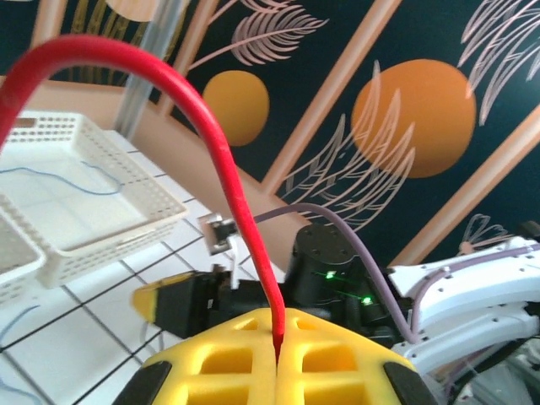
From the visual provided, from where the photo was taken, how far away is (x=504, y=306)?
0.400 metres

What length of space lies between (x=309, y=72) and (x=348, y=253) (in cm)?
52.0

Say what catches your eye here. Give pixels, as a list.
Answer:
- red cable [228,160]

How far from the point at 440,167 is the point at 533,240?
0.301 metres

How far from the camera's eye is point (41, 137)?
64.6cm

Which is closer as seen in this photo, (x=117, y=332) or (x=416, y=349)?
(x=416, y=349)

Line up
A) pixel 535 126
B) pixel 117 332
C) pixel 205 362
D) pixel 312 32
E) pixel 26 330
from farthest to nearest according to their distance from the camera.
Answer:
pixel 312 32
pixel 535 126
pixel 117 332
pixel 26 330
pixel 205 362

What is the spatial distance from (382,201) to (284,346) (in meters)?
0.696

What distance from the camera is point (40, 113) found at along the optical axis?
61.8 cm

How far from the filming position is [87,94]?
763 millimetres

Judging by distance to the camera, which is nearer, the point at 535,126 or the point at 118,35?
the point at 535,126

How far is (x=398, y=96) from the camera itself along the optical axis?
66.0 cm

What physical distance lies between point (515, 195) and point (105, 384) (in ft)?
2.423

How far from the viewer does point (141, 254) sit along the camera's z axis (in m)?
0.584

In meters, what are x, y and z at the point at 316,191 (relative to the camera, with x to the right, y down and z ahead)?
(0.112, -0.031, 0.771)

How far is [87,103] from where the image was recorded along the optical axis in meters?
0.776

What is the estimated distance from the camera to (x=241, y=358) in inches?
2.84

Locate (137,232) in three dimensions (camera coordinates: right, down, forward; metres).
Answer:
(-0.201, 0.043, 0.512)
